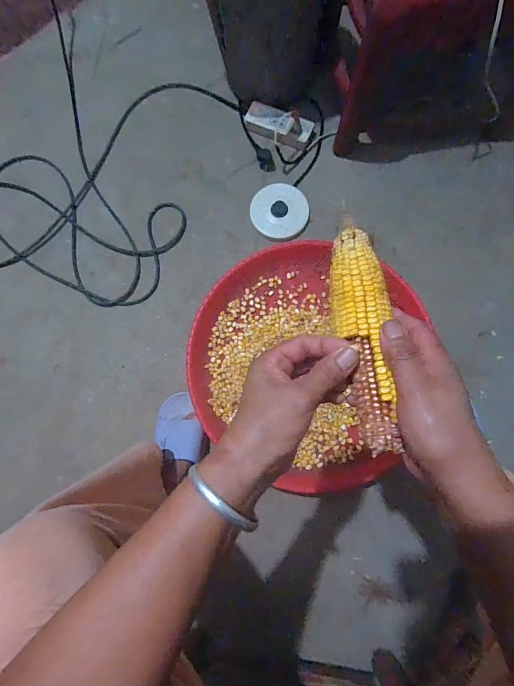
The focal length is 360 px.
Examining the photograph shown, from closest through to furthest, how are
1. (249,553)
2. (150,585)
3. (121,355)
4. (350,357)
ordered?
(150,585) < (350,357) < (249,553) < (121,355)

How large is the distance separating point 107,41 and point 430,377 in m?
1.068

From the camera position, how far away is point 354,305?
0.292m

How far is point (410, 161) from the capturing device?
0.791m

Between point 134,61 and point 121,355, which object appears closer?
point 121,355

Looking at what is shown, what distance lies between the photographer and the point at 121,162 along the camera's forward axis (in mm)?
815

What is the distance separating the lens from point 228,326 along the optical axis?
0.742 metres

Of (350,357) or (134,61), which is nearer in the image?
(350,357)

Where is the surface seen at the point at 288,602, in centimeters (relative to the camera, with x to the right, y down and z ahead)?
(5.7, 46.7, 65.3)

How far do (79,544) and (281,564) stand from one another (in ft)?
1.666

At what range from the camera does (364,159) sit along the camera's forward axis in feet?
2.625

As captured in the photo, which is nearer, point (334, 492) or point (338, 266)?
point (338, 266)

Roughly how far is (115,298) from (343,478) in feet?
1.922

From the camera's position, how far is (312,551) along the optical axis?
0.682 metres

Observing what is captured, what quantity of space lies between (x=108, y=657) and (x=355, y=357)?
242 mm

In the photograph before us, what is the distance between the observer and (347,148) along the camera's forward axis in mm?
783

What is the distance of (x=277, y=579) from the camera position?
2.179ft

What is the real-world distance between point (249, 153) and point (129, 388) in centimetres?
56.4

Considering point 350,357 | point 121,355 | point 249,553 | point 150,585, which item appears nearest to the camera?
point 150,585

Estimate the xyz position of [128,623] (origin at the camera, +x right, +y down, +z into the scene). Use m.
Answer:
(-0.073, 0.159, 0.206)

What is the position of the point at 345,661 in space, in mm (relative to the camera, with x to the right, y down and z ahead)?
(152, 549, 624)

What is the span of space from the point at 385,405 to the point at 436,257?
2.025 feet

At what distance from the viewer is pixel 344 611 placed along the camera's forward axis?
655mm
